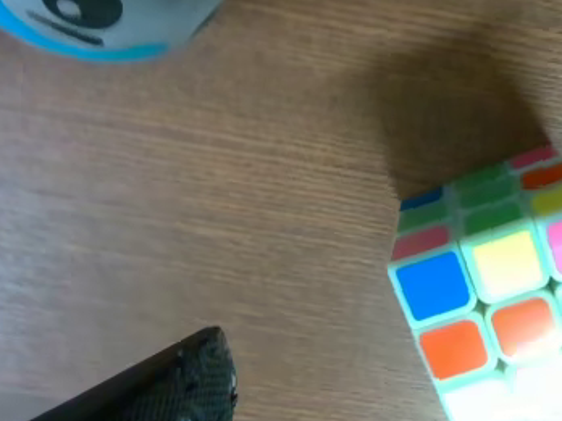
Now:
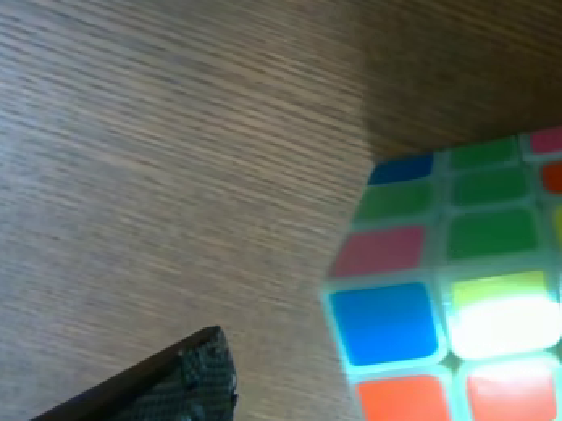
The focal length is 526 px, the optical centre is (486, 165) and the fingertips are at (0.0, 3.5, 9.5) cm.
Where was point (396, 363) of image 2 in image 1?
[444, 314]
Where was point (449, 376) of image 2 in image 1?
[481, 319]
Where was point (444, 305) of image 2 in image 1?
[470, 266]
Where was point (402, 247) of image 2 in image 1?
[436, 236]
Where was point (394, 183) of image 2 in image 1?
[419, 206]
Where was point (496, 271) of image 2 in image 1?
[499, 236]
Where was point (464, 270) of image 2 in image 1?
[478, 238]
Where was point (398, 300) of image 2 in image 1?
[439, 267]
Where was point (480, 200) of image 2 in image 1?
[481, 202]
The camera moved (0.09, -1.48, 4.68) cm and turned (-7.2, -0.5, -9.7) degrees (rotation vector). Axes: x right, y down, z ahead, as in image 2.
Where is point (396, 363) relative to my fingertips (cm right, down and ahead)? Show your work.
Same point in image 1: (444, 314)
Lens distortion: small
Corrected for the turn = (444, 314) rotated by (7.2, 0.5, 9.7) degrees = (431, 236)
Shift in y = 236 − 363 = -127 px
Pixels from centre = 236 − 165 = 71 px
Depth = (focal length × move down − pixels from centre × move ahead) / shift = (526 × (-1.48) − 71 × 4.68) / (-127) = (-778.48 − 332.28) / (-127) = -1110.76 / (-127) = 8.7 cm
Right of the camera = (x − centre x) × depth / focal length = (396 − 486) × 8.7 / 526 = -1.5 cm
Down from the camera = (y − centre y) × depth / focal length = (363 − 165) × 8.7 / 526 = 3.3 cm
From the fingertips = (right, down, depth) − fingertips = (-1.5, 3.3, 8.7) − (0.0, 3.5, 9.5) = (-1.5, -0.2, -0.8) cm
Would closing now pinch that exact spot? yes
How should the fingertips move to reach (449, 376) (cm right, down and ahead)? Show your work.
Same point in image 1: (481, 319)
Lens distortion: small
Corrected for the turn = (481, 319) rotated by (7.2, 0.5, 9.7) degrees = (466, 247)
Shift in y = 247 − 376 = -129 px
Pixels from centre = 247 − 165 = 82 px
Depth = (focal length × move down − pixels from centre × move ahead) / shift = (526 × (-1.48) − 82 × 4.68) / (-129) = (-778.48 − 383.76) / (-129) = -1162.24 / (-129) = 9.0 cm
Right of the camera = (x − centre x) × depth / focal length = (449 − 486) × 9.0 / 526 = -0.6 cm
Down from the camera = (y − centre y) × depth / focal length = (376 − 165) × 9.0 / 526 = 3.6 cm
From the fingertips = (right, down, depth) − fingertips = (-0.6, 3.6, 9.0) − (0.0, 3.5, 9.5) = (-0.6, 0.1, -0.5) cm
Would closing now pinch that exact spot? yes
